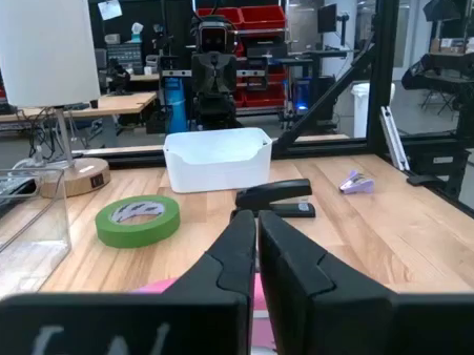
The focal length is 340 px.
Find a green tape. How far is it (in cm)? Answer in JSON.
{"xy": [117, 234], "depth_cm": 45.1}
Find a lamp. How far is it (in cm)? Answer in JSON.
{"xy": [36, 4], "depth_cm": 52.1}
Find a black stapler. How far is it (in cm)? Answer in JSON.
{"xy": [255, 199], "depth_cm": 52.2}
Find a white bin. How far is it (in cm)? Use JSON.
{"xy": [361, 88], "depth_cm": 80.2}
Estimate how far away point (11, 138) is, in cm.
387.8
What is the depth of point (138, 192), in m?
0.63
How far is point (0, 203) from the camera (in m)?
0.59
